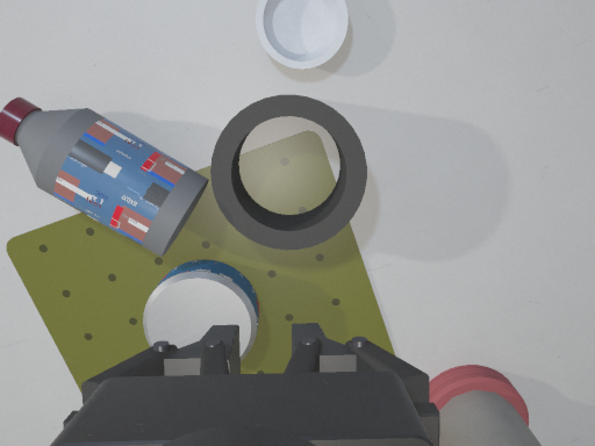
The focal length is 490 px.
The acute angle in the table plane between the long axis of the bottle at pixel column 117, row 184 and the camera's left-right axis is 32 deg.
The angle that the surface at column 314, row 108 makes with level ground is 0 deg.
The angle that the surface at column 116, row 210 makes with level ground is 17 deg.
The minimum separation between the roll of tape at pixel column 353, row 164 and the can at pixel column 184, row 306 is 3.9 cm.
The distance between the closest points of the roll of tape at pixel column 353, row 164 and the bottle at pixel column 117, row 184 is 0.5 cm.
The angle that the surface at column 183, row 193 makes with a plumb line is 48 deg.
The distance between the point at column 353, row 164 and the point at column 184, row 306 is 16.0 cm.
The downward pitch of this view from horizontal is 76 deg.
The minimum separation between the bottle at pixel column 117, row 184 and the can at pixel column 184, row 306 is 1.7 cm.
